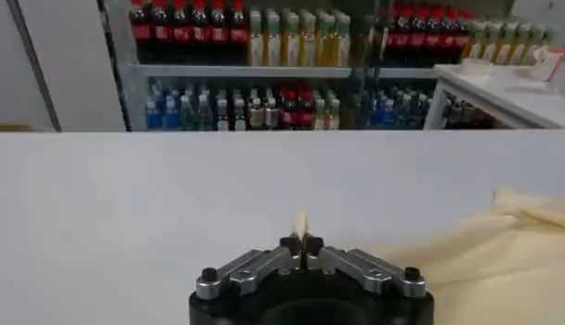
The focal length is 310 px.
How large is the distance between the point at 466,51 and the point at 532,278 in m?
1.351

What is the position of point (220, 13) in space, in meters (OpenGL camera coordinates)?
(-0.232, 0.560, -1.153)

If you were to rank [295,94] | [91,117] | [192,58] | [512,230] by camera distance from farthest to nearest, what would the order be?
1. [91,117]
2. [295,94]
3. [192,58]
4. [512,230]

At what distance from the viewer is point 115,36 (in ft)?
3.468

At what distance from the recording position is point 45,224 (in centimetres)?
34.4

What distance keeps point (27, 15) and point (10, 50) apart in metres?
0.220

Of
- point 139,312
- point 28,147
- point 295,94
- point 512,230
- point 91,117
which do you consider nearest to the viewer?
point 139,312

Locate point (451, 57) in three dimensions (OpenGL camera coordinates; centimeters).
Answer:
(76.3, 47.7, -138.4)

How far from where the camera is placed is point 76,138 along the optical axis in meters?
0.519

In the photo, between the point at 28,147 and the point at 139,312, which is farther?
the point at 28,147

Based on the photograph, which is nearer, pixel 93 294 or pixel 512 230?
pixel 93 294

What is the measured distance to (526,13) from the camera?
1595 millimetres

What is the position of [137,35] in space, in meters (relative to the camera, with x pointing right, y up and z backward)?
(-0.537, 0.468, -1.130)

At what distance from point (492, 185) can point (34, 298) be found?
1.927 ft

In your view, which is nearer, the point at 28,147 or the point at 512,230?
the point at 512,230

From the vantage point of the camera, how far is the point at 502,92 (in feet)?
3.069

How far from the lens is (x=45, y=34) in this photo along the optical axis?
62.06 inches

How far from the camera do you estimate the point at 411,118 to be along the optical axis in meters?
1.467

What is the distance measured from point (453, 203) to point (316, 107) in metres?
1.004

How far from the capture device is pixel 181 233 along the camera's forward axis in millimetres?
346

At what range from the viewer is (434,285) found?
0.994 feet

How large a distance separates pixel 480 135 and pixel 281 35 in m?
0.859

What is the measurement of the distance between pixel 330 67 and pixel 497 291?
3.675 ft
